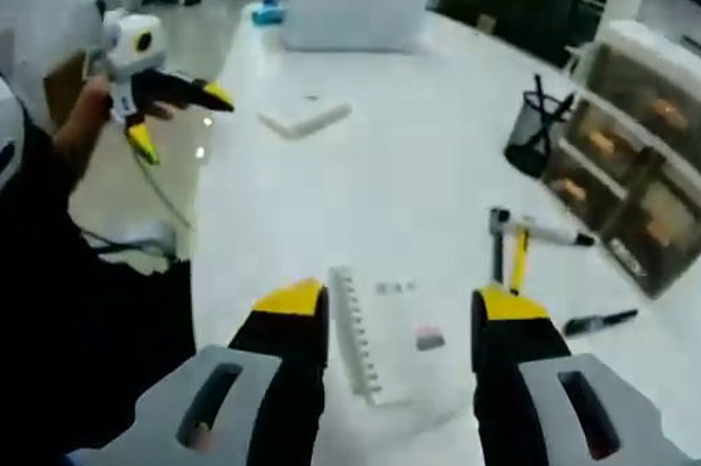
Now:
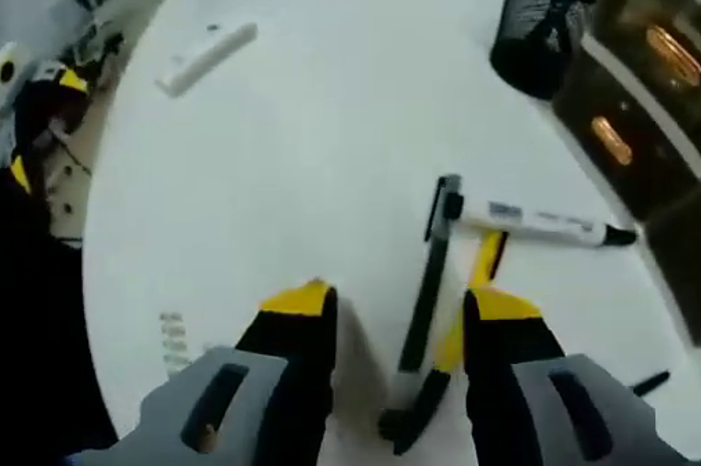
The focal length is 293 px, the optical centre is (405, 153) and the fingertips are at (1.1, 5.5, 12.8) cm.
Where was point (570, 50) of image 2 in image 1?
[550, 150]
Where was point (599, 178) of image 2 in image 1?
[570, 213]
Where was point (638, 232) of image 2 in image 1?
[595, 238]
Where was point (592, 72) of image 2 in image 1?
[563, 158]
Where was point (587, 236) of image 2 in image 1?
[566, 237]
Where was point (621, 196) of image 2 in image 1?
[583, 220]
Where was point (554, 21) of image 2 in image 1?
[542, 134]
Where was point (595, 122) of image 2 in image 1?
[565, 181]
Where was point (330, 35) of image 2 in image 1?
[405, 126]
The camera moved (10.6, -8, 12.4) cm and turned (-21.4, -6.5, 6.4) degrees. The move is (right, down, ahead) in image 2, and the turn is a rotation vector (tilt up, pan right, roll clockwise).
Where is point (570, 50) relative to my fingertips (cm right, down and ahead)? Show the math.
Match in image 1: (550, 150)
Lens distortion: too large to triangulate
Depth by eye ≈ 17.1 cm
Right of the camera ≈ 11.5 cm
Down from the camera ≈ -7.2 cm
Offset = (right, down, depth) - fingertips = (11.5, -7.2, 17.1) - (1.1, 5.5, 12.8) = (10.4, -12.7, 4.3) cm
If I closed now, would that point be between the fingertips? no
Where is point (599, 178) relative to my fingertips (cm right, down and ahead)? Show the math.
Match in image 1: (570, 213)
Lens distortion: too large to triangulate
Depth by eye ≈ 16.5 cm
Right of the camera ≈ 13.1 cm
Down from the camera ≈ 1.7 cm
Offset = (right, down, depth) - fingertips = (13.1, 1.7, 16.5) - (1.1, 5.5, 12.8) = (12.0, -3.8, 3.7) cm
If I closed now, would that point be between the fingertips? no
